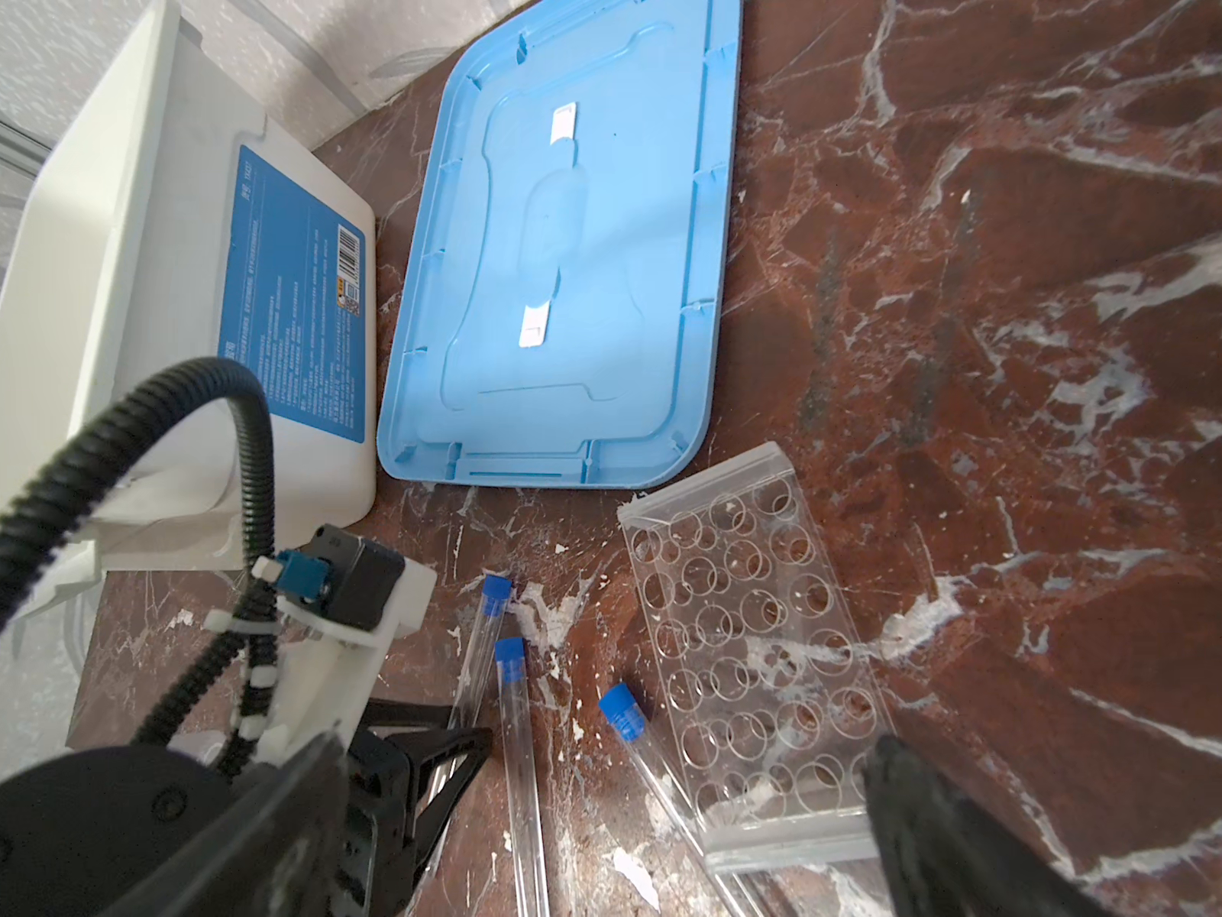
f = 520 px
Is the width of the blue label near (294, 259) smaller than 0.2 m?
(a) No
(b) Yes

b

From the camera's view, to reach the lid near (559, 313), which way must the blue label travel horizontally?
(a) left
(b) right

b

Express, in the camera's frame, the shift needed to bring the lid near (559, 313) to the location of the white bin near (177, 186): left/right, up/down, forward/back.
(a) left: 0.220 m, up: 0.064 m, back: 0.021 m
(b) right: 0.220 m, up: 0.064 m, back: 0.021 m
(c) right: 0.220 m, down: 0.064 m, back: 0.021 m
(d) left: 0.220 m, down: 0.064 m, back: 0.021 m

a

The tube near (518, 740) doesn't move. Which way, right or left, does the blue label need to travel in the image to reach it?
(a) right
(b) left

a

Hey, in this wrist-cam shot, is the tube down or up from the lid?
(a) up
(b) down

b

